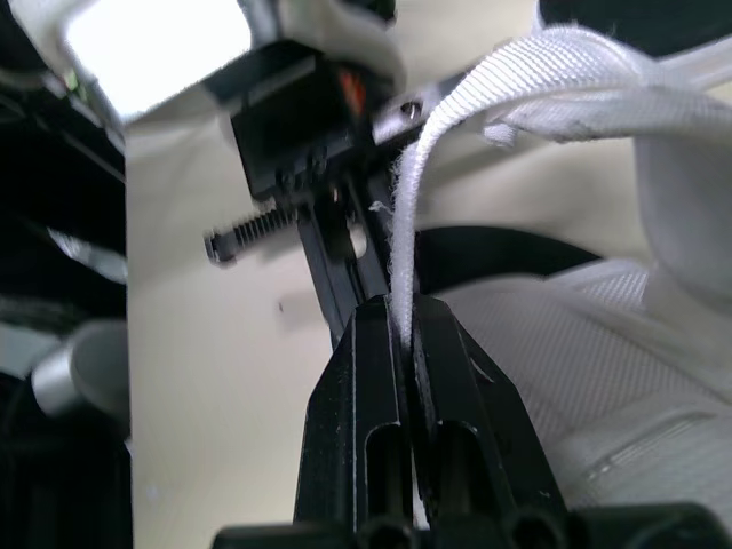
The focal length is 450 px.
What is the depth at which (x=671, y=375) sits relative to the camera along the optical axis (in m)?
0.098

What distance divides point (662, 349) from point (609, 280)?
2.5 centimetres

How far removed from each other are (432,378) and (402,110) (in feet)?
0.289

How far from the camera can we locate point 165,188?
0.237 m

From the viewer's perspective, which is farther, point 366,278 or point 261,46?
point 366,278

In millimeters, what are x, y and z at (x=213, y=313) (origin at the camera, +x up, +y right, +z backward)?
(-17, -69, -196)

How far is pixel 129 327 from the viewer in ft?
0.672

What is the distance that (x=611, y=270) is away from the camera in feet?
0.421

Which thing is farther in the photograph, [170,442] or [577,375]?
[170,442]

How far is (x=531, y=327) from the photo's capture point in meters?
0.117

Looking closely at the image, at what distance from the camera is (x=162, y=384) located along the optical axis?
0.188 metres

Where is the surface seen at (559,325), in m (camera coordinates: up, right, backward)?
(-0.013, 0.050, -0.116)

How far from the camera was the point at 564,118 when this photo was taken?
0.250ft

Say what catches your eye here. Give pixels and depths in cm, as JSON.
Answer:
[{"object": "white strap", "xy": [458, 110], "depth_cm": 7.4}]

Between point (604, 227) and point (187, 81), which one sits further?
point (604, 227)

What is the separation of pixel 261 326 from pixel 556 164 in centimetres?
13.9

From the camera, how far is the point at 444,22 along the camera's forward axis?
229mm
